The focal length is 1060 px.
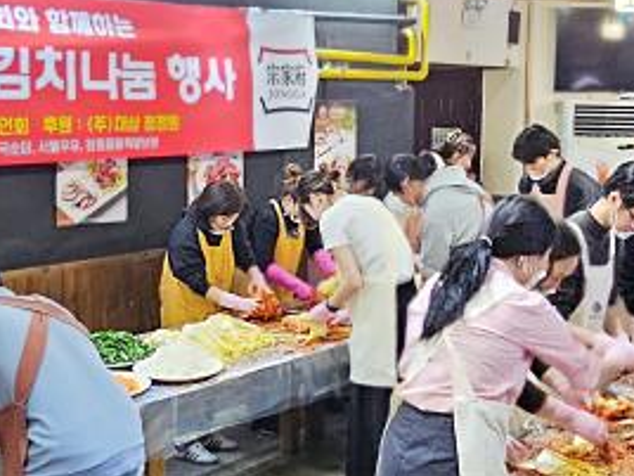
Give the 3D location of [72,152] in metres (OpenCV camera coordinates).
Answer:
(-1.38, -0.48, 5.98)

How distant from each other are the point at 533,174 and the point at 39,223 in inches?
113

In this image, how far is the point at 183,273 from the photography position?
5610 mm

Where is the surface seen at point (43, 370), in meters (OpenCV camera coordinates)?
(-0.78, 0.38, 3.00)

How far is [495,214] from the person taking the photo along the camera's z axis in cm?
299

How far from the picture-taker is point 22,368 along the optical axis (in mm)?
2964

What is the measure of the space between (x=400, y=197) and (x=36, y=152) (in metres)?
2.11

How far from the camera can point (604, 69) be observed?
459 inches

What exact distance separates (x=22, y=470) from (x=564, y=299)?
6.96 ft

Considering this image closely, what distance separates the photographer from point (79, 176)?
6.21 m

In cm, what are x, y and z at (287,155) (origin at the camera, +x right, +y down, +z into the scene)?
(-21, -60, 765)

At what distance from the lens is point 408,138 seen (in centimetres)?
894

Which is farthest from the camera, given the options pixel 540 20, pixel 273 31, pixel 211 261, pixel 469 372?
pixel 540 20

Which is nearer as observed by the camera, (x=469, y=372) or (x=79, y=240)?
(x=469, y=372)

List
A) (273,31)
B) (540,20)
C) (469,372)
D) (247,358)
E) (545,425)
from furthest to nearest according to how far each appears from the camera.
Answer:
1. (540,20)
2. (273,31)
3. (247,358)
4. (545,425)
5. (469,372)

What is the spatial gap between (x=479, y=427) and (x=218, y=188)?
2.63 metres

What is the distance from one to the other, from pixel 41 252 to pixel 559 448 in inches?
142

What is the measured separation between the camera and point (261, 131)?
284 inches

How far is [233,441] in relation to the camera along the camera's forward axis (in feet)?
21.0

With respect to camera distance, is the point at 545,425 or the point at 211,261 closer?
the point at 545,425

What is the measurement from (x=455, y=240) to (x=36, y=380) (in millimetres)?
3275

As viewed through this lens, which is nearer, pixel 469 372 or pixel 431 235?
pixel 469 372

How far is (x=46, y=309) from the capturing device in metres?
3.05
